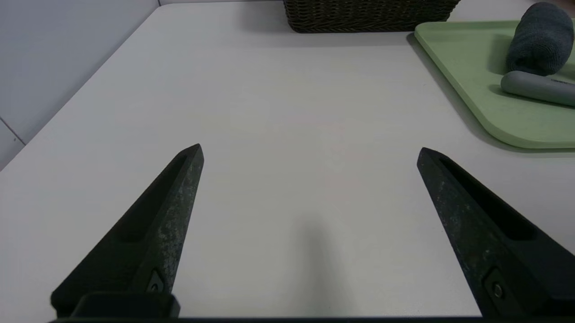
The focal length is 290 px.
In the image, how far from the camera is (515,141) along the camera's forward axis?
0.244 metres

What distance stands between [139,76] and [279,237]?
284mm

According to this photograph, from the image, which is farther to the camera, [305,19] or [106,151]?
[305,19]

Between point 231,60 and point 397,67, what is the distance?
0.685ft

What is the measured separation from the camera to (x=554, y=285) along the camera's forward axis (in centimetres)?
6.2

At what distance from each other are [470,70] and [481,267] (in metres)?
0.332

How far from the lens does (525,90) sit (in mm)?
286

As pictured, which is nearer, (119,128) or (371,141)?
(371,141)

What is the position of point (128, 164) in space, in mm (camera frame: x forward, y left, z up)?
(245, 135, -1)

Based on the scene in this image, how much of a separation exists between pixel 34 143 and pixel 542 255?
0.361 metres

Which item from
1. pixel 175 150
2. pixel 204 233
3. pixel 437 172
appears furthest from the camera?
pixel 175 150

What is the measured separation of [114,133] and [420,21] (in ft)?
1.397

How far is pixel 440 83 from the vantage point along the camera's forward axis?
32.5 centimetres

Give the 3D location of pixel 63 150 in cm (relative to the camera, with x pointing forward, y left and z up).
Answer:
(26.0, 20.3, 1.2)

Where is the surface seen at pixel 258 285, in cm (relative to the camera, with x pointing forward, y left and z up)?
(17.1, 1.7, -7.2)

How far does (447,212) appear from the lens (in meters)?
0.100

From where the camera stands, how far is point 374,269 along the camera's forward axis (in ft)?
0.577

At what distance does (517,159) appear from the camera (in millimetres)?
237

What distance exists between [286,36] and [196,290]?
37.2 centimetres

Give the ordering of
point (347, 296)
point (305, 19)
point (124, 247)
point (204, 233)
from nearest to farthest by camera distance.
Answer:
point (124, 247) → point (347, 296) → point (204, 233) → point (305, 19)

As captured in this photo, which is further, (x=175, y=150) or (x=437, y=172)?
(x=175, y=150)

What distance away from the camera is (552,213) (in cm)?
20.1

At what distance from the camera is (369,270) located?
0.176m
